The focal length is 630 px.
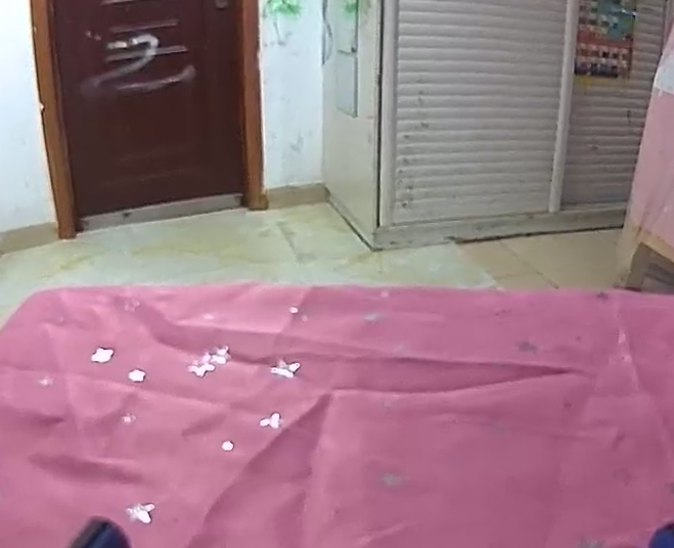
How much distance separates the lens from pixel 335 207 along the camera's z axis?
2.703 meters

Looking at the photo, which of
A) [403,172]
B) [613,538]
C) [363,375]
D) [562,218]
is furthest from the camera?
[562,218]

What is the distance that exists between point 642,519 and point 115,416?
0.700 ft

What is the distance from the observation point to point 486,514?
0.655 ft

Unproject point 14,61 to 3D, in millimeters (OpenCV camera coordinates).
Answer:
(-1281, -877, 2181)

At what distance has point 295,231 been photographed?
249.2 cm

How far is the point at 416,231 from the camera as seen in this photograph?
2.337 m

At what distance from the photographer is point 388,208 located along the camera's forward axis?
7.434 feet

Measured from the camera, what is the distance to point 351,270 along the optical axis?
7.123ft

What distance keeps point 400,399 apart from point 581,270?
2.086 metres

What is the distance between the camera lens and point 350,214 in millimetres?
2507

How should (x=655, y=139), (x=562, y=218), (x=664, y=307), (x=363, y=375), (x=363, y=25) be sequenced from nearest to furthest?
(x=363, y=375), (x=664, y=307), (x=655, y=139), (x=363, y=25), (x=562, y=218)

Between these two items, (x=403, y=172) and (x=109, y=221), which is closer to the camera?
(x=403, y=172)

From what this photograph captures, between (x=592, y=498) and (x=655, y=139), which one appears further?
(x=655, y=139)

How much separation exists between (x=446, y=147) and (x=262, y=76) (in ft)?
2.788

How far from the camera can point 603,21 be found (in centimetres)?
221.2

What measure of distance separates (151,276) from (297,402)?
1.995 metres

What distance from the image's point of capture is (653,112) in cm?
174.4

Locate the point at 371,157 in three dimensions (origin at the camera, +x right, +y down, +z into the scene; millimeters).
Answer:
(117, -407, 2180)

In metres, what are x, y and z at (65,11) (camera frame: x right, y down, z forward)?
(-1.082, -1.071, 2.202)

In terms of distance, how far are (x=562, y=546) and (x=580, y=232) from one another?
249.6cm

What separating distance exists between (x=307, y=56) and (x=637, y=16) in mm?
1383

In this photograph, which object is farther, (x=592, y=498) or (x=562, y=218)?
(x=562, y=218)
